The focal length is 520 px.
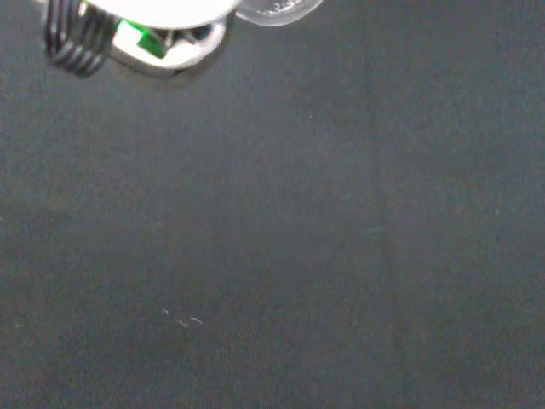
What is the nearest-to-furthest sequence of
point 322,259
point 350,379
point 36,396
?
point 36,396, point 350,379, point 322,259

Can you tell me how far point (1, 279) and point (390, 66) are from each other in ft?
0.80

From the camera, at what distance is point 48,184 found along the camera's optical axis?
25.5 centimetres

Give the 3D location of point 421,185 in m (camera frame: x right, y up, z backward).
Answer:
(0.082, 0.011, -0.292)

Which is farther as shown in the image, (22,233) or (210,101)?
(210,101)

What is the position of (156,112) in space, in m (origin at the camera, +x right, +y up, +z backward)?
(-0.064, 0.051, -0.282)

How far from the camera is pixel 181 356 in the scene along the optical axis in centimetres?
23.2

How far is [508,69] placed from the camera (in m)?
0.34

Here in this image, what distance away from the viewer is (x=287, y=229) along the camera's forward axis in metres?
0.27

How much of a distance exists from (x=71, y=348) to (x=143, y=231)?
0.200 ft

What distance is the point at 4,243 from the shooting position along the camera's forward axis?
240mm

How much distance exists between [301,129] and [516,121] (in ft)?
0.45

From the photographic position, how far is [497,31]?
354 millimetres

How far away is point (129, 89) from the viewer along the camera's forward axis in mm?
285

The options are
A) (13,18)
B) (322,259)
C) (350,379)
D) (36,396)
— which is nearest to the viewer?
(36,396)

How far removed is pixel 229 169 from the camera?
27.6cm

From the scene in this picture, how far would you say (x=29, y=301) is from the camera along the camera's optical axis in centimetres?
23.1

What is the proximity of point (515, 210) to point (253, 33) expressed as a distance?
18.4cm

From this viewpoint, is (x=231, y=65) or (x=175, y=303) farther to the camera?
(x=231, y=65)

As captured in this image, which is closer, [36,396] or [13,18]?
[36,396]

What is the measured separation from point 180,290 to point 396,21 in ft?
0.73

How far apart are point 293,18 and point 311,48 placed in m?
0.02

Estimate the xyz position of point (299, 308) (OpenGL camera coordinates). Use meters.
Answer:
(0.012, -0.050, -0.251)
